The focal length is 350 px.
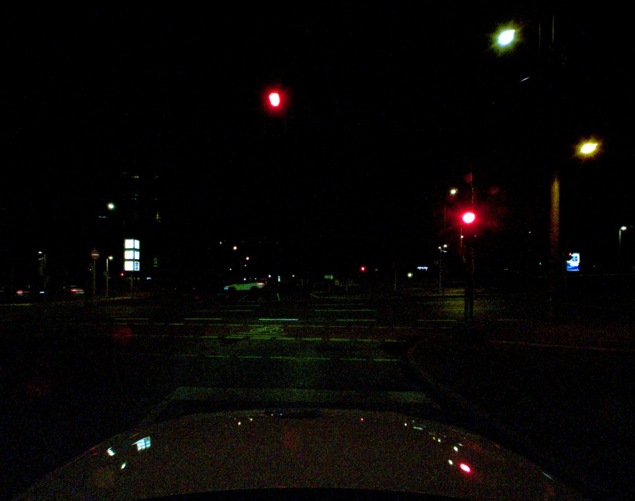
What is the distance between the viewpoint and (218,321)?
12.3 m

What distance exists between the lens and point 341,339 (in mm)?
8911

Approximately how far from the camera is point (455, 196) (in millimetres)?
51691

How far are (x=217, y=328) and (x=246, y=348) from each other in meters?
3.39

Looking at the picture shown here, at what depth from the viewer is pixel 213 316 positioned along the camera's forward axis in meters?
13.8

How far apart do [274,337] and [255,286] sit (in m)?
31.1

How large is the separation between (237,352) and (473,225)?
6.34 meters

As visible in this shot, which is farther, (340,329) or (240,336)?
(340,329)

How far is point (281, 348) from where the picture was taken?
25.0 feet

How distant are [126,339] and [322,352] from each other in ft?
17.0

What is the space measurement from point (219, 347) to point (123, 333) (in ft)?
11.9

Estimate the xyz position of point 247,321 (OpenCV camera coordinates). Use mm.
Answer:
(-2649, 2598, 12573)

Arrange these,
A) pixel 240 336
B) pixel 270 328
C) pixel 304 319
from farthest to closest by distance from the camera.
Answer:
pixel 304 319 > pixel 270 328 > pixel 240 336

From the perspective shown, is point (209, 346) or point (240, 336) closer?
point (209, 346)

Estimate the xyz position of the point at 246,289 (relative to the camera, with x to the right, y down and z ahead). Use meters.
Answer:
(-8.37, 4.49, 39.47)

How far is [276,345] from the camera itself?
7.97 meters

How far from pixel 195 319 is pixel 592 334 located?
12153 mm

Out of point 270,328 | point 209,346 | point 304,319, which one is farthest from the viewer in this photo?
point 304,319

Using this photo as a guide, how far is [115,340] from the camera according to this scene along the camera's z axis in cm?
833

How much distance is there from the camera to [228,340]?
8.47m

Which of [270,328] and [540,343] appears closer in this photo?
[540,343]

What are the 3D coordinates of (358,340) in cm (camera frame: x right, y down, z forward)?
(101, 229, 893)

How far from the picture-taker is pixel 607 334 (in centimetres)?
880
